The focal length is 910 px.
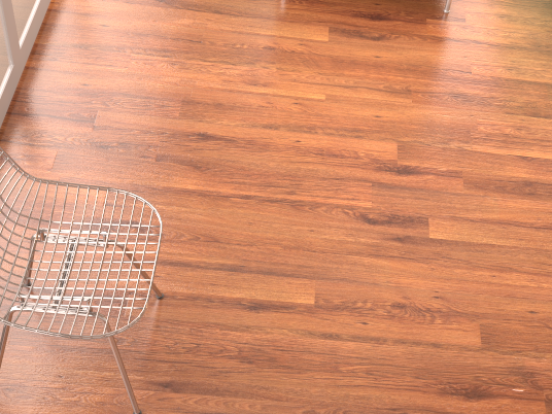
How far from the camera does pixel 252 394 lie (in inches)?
114

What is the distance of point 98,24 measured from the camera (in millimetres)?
4088

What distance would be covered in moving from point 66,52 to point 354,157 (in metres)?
1.32

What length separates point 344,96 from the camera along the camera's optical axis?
153 inches

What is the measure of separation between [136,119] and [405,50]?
4.19 feet

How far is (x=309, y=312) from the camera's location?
3125 mm

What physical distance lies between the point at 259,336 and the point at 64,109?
131 centimetres

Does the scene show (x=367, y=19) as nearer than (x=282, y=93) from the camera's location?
No

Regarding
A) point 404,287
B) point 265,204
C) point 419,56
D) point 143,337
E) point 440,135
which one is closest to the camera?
point 143,337

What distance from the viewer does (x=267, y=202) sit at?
3.45 m

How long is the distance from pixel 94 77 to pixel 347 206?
1.22 meters

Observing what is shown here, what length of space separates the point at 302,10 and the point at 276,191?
3.81 feet

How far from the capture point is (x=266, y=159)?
3.61 m

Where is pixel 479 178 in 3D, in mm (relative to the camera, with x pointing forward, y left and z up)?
(3618, -820, 114)

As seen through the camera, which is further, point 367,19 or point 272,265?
point 367,19

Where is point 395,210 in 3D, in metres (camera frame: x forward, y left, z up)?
(3.47, -0.46, -0.01)

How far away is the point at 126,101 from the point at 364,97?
1.00 metres

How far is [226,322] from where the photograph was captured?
121 inches

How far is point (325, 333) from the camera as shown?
307cm

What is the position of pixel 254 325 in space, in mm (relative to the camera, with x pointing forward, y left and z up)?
(3075, 71, -402)

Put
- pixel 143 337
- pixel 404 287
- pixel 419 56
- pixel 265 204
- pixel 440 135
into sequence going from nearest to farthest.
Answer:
pixel 143 337
pixel 404 287
pixel 265 204
pixel 440 135
pixel 419 56

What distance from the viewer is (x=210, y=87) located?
3866 millimetres

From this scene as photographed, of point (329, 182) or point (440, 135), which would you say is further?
point (440, 135)
